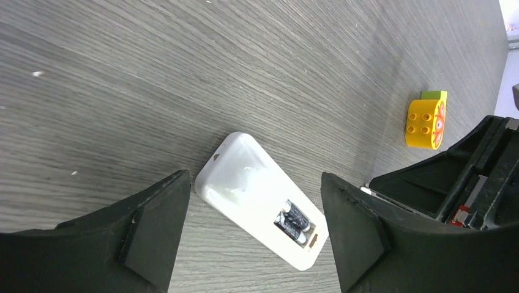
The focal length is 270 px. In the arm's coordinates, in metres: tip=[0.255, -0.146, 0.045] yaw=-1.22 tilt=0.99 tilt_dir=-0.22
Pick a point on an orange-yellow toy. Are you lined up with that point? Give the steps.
Orange-yellow toy: pixel (426, 112)
Where the gripper would land if it went straight down: (237, 175)
Error right in the picture ≈ 0.278 m
Error up in the picture ≈ 0.045 m
Picture right, in the arm's axes = (cos(yaw), sin(yaw)) = (cos(-1.22), sin(-1.22)) = (0.344, -0.939)
Picture up, in the arm's axes = (-sin(yaw), cos(yaw)) = (0.939, 0.344)
Move = error right * picture right + error up * picture up = 0.278 * (0.344, -0.939) + 0.045 * (0.939, 0.344) = (0.138, -0.246) m
Goal = tip + move = (0.255, -0.146) + (0.138, -0.246) = (0.393, -0.392) m
Length of the move = sqrt(0.138^2 + (-0.246)^2) = 0.282 m
Lined up (within 0.02 m)? 0.282 >= 0.02, so no
